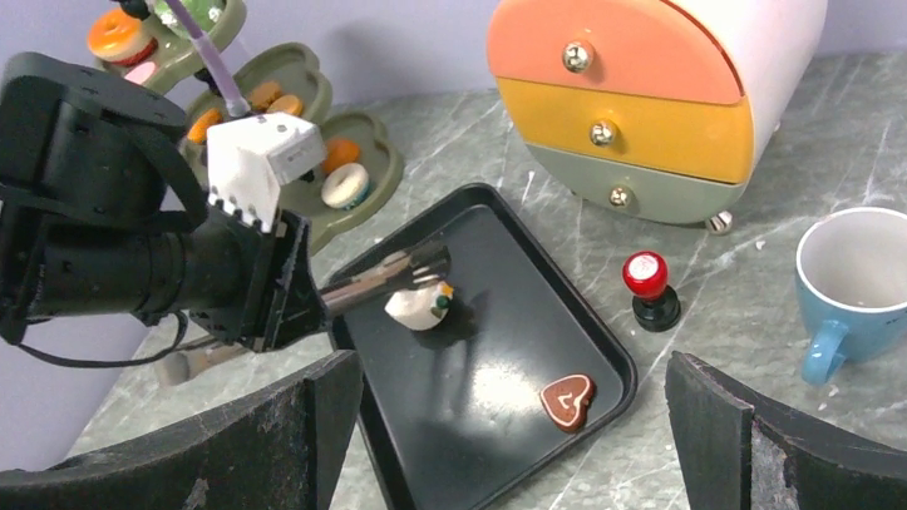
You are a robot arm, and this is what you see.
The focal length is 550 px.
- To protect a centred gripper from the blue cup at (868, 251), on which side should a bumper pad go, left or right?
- Right.
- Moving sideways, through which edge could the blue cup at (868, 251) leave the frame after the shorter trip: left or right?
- Right.
